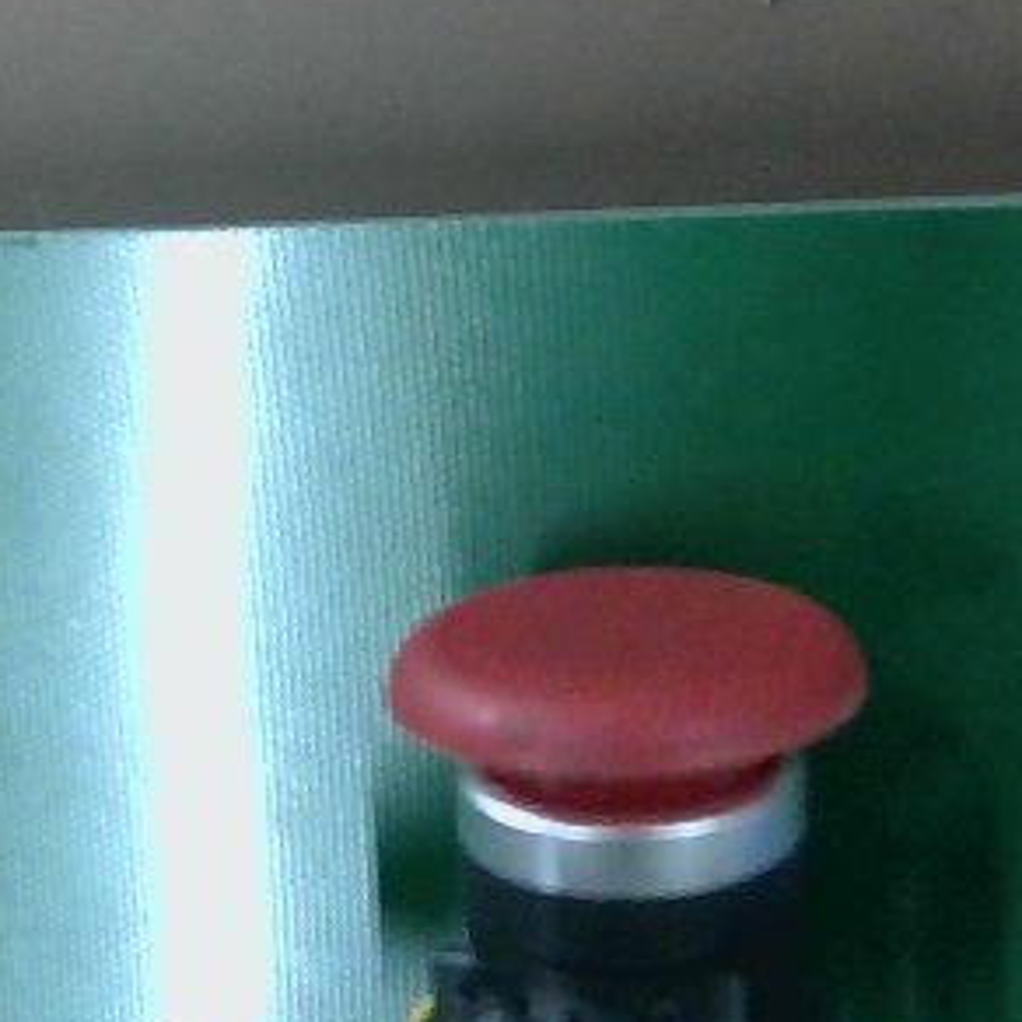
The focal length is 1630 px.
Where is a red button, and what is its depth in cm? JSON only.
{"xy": [610, 694], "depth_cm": 12.9}
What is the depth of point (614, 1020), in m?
0.133
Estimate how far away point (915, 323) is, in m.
0.145
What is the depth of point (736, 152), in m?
0.214
